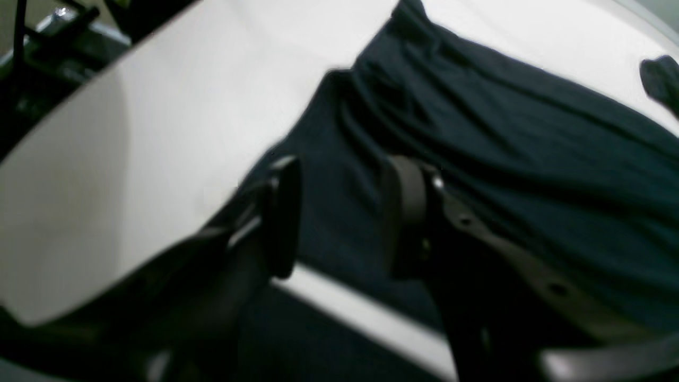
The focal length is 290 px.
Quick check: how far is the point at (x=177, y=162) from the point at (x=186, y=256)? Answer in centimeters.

18.8 cm

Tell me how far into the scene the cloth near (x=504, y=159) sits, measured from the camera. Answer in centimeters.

25.6 cm

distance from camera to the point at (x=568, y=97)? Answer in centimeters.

31.9 cm

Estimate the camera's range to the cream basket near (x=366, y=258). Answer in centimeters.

Can't see any cream basket

